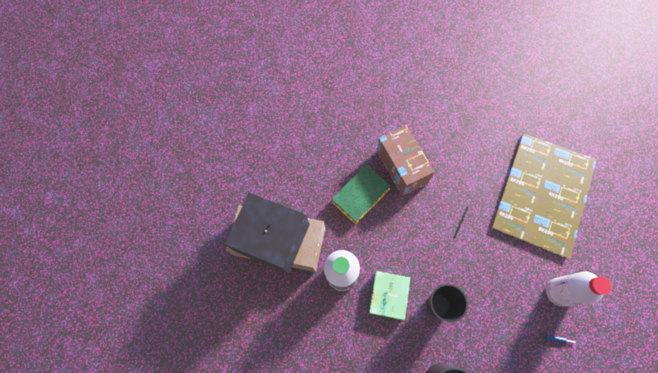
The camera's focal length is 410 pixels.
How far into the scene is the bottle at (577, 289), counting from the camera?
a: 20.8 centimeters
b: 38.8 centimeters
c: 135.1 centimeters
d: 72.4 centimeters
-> d
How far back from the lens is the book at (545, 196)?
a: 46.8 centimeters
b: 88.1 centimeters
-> b
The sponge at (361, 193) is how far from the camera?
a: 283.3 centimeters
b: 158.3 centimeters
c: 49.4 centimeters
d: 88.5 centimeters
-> d
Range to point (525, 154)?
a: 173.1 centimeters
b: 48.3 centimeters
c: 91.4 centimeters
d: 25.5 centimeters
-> c
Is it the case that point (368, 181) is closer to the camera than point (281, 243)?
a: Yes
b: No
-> b
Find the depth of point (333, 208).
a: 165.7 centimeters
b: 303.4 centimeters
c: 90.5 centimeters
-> c
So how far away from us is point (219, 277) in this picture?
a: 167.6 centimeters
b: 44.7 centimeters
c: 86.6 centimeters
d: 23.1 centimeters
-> c
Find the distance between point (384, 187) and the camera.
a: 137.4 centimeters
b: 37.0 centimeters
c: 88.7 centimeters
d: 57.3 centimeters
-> c
